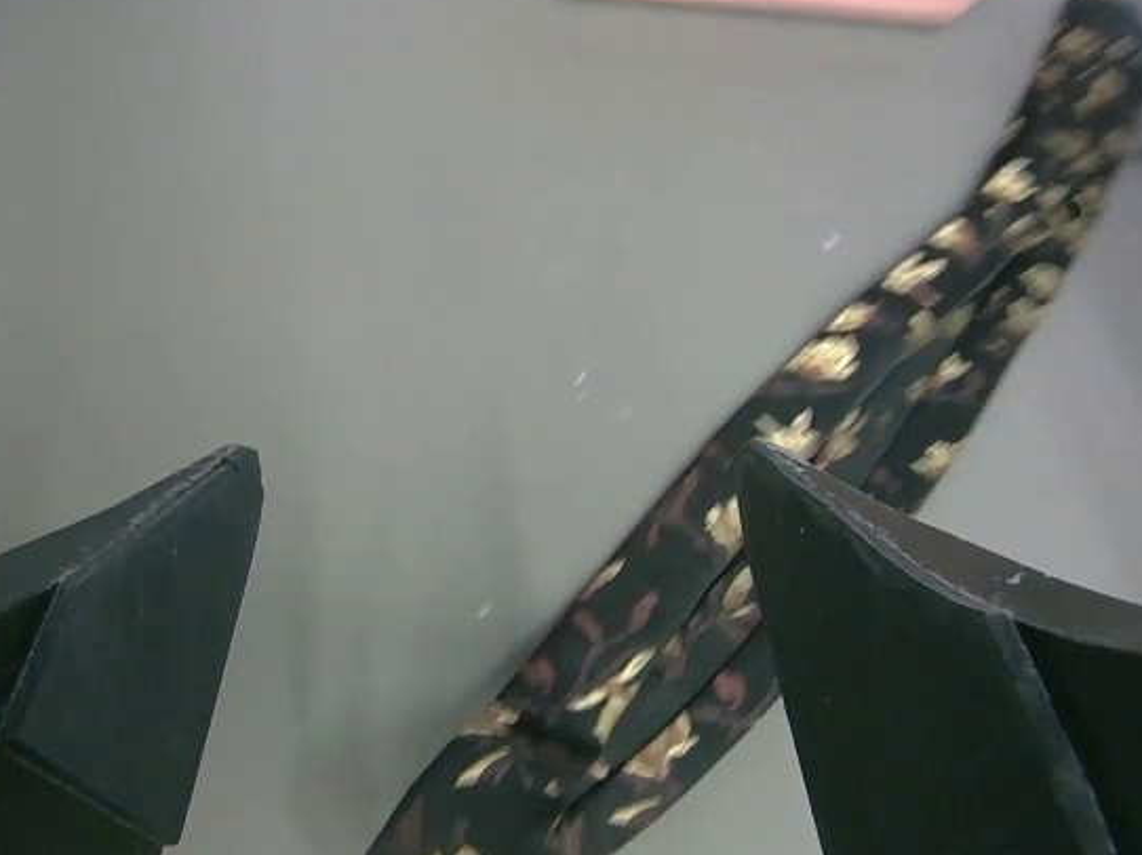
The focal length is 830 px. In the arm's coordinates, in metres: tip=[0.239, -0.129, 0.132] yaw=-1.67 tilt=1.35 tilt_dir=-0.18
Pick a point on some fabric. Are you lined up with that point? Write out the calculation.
Fabric: at (652, 677)
Spot straight below the gripper: (370, 587)
Gap right in the picture: about 0.090 m
Gap up in the picture: about -0.023 m
Picture right, in the arm's axes = (cos(yaw), sin(yaw)) = (cos(-1.67), sin(-1.67)) = (-0.099, -0.995)
Picture up, in the arm's axes = (-sin(yaw), cos(yaw)) = (0.995, -0.099)
Move = gap right * picture right + gap up * picture up = 0.090 * (-0.099, -0.995) + (-0.023) * (0.995, -0.099) = (-0.032, -0.087) m
New position = tip + move = (0.239, -0.129) + (-0.032, -0.087) = (0.207, -0.216) m
Distance to move = sqrt((-0.032)^2 + (-0.087)^2) = 0.093 m
Lined up (within 0.02 m)? 0.093 >= 0.02, so no
